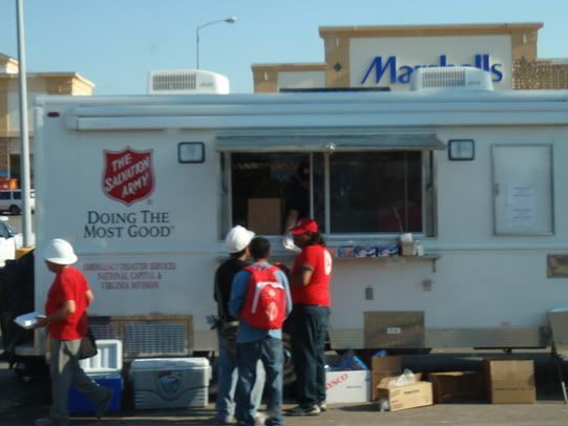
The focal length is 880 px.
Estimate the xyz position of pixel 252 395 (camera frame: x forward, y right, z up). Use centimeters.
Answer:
(742, -27, -154)

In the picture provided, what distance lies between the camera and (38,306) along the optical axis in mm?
8738

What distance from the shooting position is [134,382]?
8.49 metres

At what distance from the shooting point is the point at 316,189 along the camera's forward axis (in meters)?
8.85

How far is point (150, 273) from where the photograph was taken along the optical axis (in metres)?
8.74

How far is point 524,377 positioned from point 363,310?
1.67 m

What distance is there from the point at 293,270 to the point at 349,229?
3.47 feet

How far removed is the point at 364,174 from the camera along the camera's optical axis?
888cm

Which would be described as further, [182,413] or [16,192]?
[16,192]

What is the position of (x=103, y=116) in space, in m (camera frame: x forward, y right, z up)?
(8.80, -1.80, 0.96)

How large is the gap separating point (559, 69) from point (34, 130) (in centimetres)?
811

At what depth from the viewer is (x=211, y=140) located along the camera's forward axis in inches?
347

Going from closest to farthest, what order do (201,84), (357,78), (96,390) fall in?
(96,390), (201,84), (357,78)

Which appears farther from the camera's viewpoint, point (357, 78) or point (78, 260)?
point (357, 78)

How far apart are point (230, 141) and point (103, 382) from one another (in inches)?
103

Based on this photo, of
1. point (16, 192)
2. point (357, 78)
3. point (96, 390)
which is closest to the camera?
point (96, 390)

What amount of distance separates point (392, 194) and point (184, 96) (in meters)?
2.33

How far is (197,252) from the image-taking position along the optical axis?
8.75 m

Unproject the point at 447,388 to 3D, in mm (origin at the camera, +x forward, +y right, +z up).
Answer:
(8675, 1622, -1742)

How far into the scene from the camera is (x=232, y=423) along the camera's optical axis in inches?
309

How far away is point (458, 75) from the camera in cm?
926

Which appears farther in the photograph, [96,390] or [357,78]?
[357,78]

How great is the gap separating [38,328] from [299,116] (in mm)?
3275
